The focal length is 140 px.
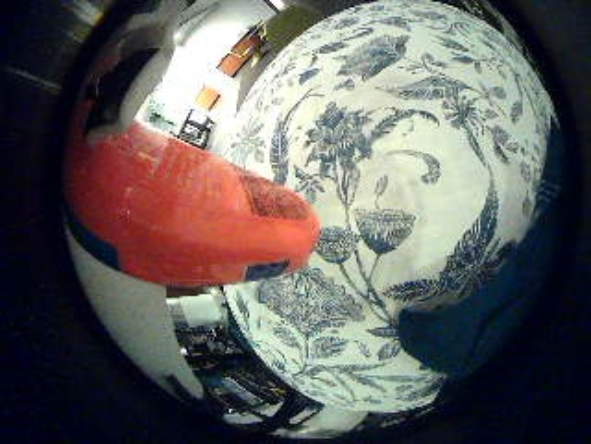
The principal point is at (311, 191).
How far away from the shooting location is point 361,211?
10.2 cm

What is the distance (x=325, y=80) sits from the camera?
0.156 metres

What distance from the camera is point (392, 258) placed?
0.270 ft

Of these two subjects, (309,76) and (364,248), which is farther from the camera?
(309,76)

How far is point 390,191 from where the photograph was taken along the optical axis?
94 millimetres

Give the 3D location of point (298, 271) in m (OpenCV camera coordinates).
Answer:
(-0.016, 0.080, 0.116)

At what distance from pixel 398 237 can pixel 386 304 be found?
0.169 ft

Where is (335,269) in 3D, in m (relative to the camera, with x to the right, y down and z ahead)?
(0.016, 0.068, 0.101)

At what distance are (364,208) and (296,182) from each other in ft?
0.238

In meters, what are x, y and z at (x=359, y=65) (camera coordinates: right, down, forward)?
(0.055, -0.149, 0.135)

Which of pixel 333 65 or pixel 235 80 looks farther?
pixel 235 80

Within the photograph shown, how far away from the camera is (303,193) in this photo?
0.134 meters

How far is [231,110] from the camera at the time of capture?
8.637 feet

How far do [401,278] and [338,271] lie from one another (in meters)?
0.048

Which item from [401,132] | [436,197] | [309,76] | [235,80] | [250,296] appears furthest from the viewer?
[235,80]

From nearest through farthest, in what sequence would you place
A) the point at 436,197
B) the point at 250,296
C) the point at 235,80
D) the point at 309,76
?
1. the point at 436,197
2. the point at 250,296
3. the point at 309,76
4. the point at 235,80

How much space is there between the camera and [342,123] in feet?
0.422

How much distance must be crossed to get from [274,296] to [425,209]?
0.168 meters

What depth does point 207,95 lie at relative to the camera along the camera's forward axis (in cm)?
282.9

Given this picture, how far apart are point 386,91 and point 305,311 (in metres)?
0.226

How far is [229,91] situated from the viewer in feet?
10.205

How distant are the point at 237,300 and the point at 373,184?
247mm

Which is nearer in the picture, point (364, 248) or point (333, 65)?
point (364, 248)
